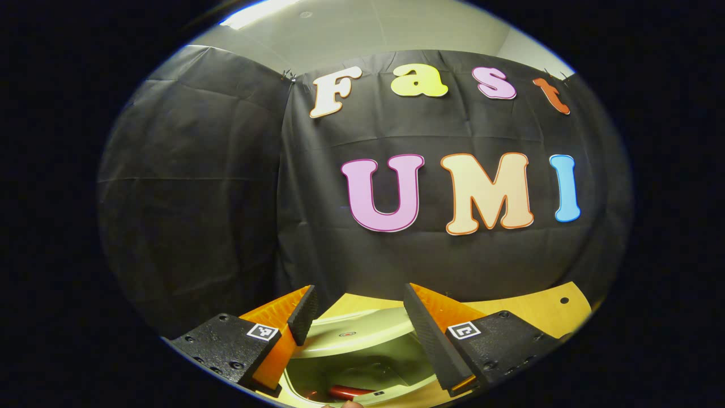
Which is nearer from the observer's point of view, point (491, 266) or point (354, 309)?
point (491, 266)

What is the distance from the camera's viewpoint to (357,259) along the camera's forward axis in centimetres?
69.8

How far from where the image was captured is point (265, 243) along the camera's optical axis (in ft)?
2.163

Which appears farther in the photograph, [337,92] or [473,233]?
[337,92]

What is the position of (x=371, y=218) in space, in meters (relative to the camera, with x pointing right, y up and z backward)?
(0.034, -0.053, -0.653)

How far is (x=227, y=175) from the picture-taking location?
48.0cm

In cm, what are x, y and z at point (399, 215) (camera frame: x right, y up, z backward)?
(12.9, -3.9, -61.3)

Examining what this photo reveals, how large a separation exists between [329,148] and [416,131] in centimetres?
34.6

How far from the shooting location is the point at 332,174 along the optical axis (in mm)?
693

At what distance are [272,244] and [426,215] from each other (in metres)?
0.644

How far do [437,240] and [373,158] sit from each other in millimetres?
398

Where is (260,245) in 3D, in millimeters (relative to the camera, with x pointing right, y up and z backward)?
(-417, -182, -631)

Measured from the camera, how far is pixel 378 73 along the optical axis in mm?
572

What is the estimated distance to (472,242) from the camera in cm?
52.1

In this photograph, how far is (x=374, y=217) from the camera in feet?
2.130

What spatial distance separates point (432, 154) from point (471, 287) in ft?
1.914

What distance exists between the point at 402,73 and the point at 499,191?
2.096 ft

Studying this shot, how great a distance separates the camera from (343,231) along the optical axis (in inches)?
27.67

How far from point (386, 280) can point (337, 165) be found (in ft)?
1.826

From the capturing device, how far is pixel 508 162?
1.433 ft
